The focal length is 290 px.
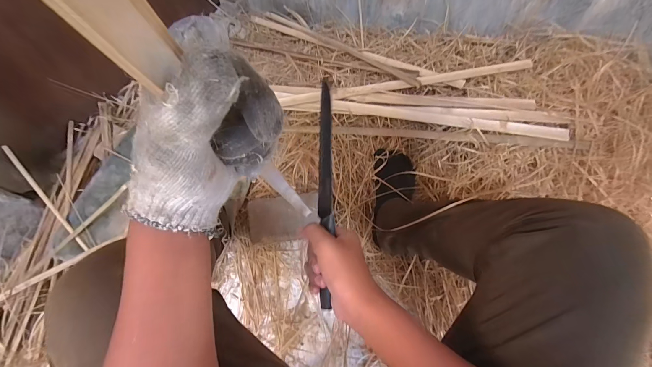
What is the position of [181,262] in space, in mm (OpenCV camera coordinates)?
(-106, 57, 209)

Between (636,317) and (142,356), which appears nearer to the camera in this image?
(142,356)

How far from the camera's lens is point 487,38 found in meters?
0.716

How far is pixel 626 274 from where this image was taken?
272 mm

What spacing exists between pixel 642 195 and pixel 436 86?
0.463 meters

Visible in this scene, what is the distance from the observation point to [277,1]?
0.993 m

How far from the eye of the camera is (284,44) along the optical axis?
0.967m

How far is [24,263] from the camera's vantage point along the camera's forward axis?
66.6 centimetres

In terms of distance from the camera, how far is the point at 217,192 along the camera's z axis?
204mm

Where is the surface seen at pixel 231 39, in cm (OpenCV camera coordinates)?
(-32.9, -50.2, 99.9)

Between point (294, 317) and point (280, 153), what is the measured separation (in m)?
0.408

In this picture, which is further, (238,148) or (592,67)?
(592,67)

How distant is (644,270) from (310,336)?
0.579 m

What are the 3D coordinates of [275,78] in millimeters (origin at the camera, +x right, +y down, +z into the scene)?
(-164, -341, 927)

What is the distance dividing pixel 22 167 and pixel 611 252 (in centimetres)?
98.4

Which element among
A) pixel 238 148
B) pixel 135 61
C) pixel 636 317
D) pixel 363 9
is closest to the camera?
pixel 135 61

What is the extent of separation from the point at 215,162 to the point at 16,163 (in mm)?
731

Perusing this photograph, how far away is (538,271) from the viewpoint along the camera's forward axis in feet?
0.956

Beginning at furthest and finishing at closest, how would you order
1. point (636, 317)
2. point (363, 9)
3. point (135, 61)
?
1. point (363, 9)
2. point (636, 317)
3. point (135, 61)

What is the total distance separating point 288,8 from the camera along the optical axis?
3.222 ft

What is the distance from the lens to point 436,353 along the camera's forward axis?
0.279m

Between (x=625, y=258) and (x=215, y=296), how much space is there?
42.4 centimetres
